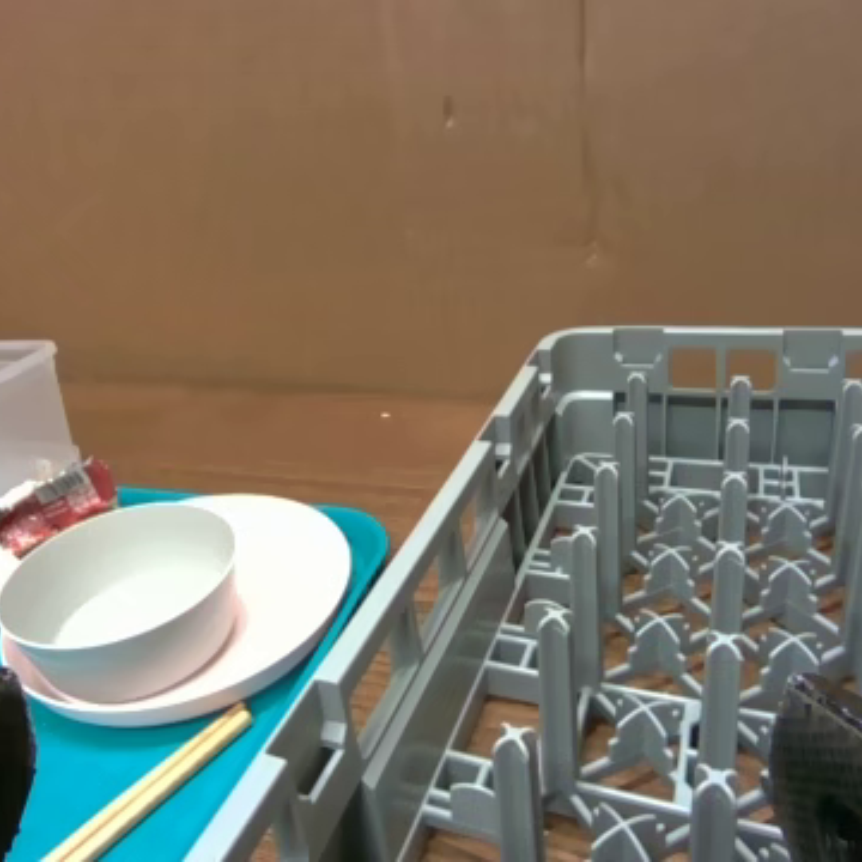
If you were aiming the camera, would you swing it left or right to put the bowl seen at (x=113, y=602) dead centre?
left
Is the claim 'the bowl seen at (x=113, y=602) is not on the left side of the photo' correct?
no
